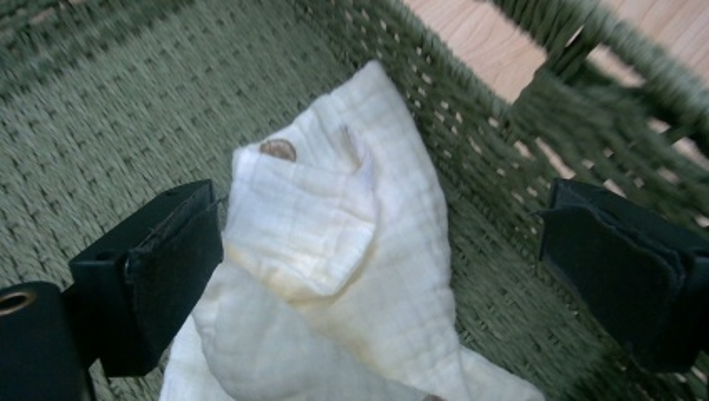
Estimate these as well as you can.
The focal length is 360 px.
Operator: Find the depth of point (530,107). Give it in centimeters. A rough figure will do. Reply in plain English.
Robot: Depth: 11 cm.
Operator: Work out whether point (229,62) or point (390,136) is the more distant one. Reply in plain English.
Robot: Point (229,62) lies farther out.
Operator: Give the range difference of point (183,126) relative to point (301,261). Give it in centimeters. A rough figure will do. Reply in plain English.
Robot: Point (183,126) is farther by 4 cm.
Operator: Hey, which is nearer the camera, the basket wall at (517,157) or point (258,27)? Reply in plain English.
Robot: The basket wall at (517,157), it seems.
Operator: How far does point (62,60) lie from the point of view of this shot, in centimeters? A rough figure will do. Reply in plain English.
Robot: It's about 22 cm away.
